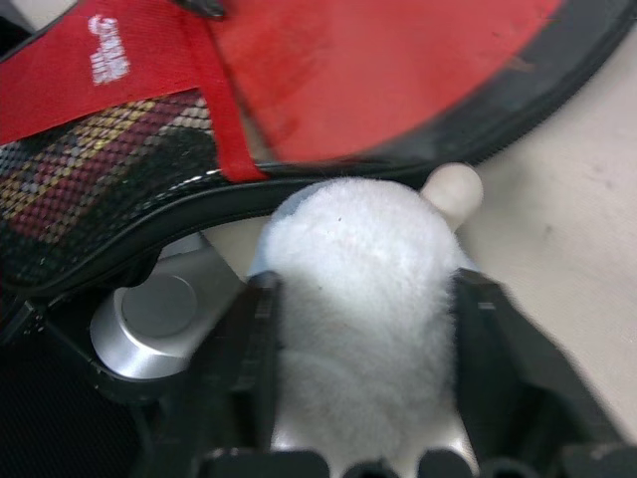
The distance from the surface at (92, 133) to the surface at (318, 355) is 14.5 centimetres.
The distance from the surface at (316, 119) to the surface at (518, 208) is 7.9 centimetres.
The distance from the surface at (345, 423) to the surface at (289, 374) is 1.5 centimetres.
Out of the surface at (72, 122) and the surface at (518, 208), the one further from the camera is the surface at (72, 122).
